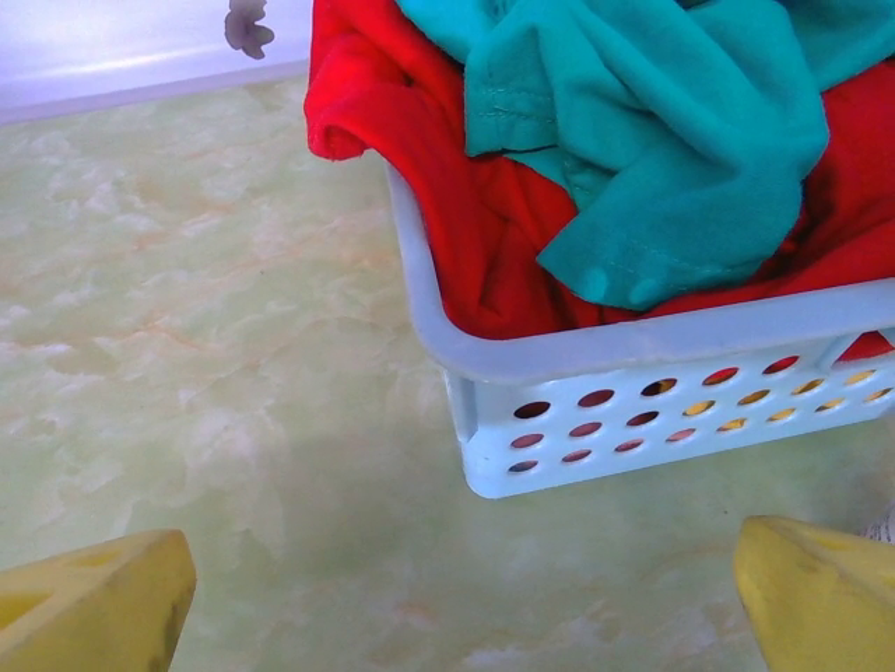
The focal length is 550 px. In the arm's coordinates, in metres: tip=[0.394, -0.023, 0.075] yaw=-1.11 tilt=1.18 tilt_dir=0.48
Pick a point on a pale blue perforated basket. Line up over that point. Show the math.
Pale blue perforated basket: at (643, 406)
Going straight down, the gripper lands at: (476, 646)
Offset right in the picture ≈ 0.043 m
Offset up in the picture ≈ 0.039 m
Picture right, in the arm's axes = (cos(yaw), sin(yaw)) = (cos(-1.11), sin(-1.11)) = (0.445, -0.896)
Picture up, in the arm's axes = (-sin(yaw), cos(yaw)) = (0.896, 0.445)
Move = offset right · picture right + offset up · picture up = 0.043 · (0.445, -0.896) + 0.039 · (0.896, 0.445) = (0.054, -0.021) m
New position = tip + move = (0.394, -0.023) + (0.054, -0.021) = (0.448, -0.044) m
Distance to move = √(0.054² + (-0.021)²) = 0.058 m
Lined up to begin with (within 0.02 m)? 0.058 ≥ 0.02, so no
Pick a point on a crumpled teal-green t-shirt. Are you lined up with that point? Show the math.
Crumpled teal-green t-shirt: at (657, 126)
Going straight down, the gripper lands at: (476, 646)
Offset right in the picture ≈ 0.051 m
Offset up in the picture ≈ 0.089 m
Picture right, in the arm's axes = (cos(yaw), sin(yaw)) = (cos(-1.11), sin(-1.11)) = (0.445, -0.896)
Picture up, in the arm's axes = (-sin(yaw), cos(yaw)) = (0.896, 0.445)
Move = offset right · picture right + offset up · picture up = 0.051 · (0.445, -0.896) + 0.089 · (0.896, 0.445) = (0.102, -0.006) m
New position = tip + move = (0.394, -0.023) + (0.102, -0.006) = (0.496, -0.029) m
Distance to move = √(0.102² + (-0.006)²) = 0.102 m
Lined up (within 0.02 m)? 0.102 ≥ 0.02, so no
